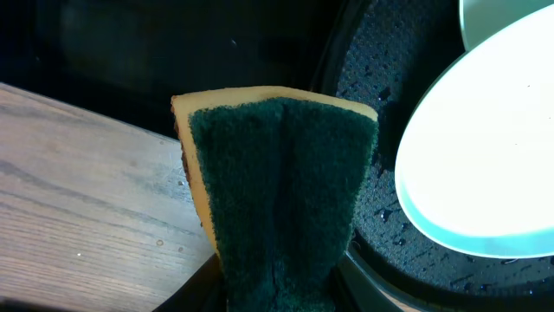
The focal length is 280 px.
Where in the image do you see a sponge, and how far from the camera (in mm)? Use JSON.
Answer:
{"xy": [281, 191], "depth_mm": 68}

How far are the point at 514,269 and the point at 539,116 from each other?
0.491ft

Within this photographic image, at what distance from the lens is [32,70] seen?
179mm

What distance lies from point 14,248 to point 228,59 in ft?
0.83

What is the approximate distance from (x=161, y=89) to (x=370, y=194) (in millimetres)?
176

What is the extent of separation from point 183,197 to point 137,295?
0.12m

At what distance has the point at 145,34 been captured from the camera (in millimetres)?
185

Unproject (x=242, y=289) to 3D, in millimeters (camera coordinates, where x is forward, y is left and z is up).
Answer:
(68, 9, -32)

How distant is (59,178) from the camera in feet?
0.73

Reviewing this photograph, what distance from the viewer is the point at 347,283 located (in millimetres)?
65

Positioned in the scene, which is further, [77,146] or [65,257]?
[65,257]

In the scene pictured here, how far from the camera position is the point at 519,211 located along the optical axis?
22.1 cm

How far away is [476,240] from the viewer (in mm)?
229

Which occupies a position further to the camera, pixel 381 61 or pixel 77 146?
pixel 77 146

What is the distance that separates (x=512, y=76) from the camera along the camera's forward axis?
6.92 inches

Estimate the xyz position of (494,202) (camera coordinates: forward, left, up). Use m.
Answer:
(0.217, -0.168, -0.035)

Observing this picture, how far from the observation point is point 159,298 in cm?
26.7

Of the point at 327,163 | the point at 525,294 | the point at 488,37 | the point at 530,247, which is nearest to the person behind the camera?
the point at 327,163
